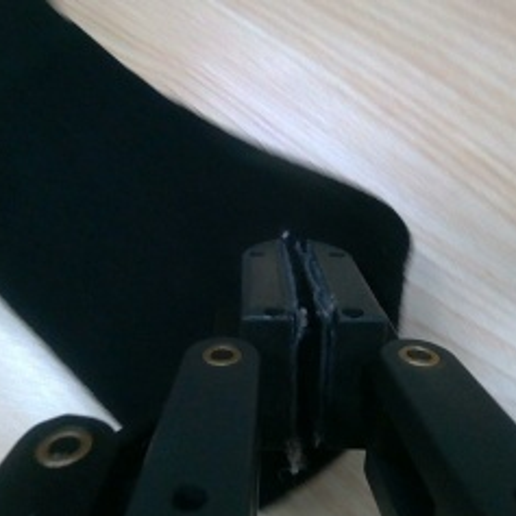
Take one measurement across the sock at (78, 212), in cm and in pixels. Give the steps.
Physical span: about 8.6 cm
Edge pixels: (19, 314), (152, 89)
Span in the image = sqrt((152 - 19)^2 + (314 - 89)^2) = 261 px
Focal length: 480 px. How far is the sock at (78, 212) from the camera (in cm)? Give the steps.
Depth = focal length * physical span / span in the image = 480 * 8.6 / 261 = 15.8 cm
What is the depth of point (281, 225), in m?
0.129
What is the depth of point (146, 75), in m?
0.167
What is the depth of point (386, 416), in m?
0.070
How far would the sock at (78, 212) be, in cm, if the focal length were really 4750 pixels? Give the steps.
Depth = focal length * physical span / span in the image = 4750 * 8.6 / 261 = 156.5 cm
